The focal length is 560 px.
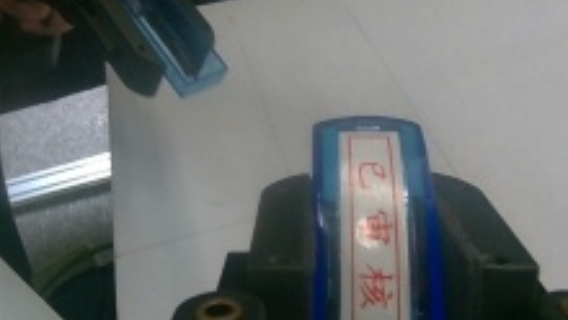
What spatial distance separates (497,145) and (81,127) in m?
1.42

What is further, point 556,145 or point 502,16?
point 502,16

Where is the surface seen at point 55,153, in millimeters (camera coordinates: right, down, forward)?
(-599, -15, 1518)

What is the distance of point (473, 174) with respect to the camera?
321mm

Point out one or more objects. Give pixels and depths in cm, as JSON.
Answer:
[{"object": "blue stamp", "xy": [375, 256], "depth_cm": 8.4}]

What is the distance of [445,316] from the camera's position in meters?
0.08

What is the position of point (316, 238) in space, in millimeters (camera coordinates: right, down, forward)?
(5, 12, 84)

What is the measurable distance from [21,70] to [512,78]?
1.039 feet

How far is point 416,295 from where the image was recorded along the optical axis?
82mm

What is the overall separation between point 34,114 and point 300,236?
1.73 metres

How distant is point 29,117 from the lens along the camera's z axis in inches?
64.73

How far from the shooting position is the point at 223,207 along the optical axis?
32.9 centimetres

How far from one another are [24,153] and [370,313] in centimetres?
161.1

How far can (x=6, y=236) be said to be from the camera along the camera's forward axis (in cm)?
46.2

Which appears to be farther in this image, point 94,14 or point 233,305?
point 94,14

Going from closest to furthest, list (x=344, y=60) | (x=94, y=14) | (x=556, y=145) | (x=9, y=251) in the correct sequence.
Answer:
(x=94, y=14) < (x=556, y=145) < (x=344, y=60) < (x=9, y=251)

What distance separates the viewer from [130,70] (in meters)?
0.24

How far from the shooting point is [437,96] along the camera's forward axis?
0.38 m
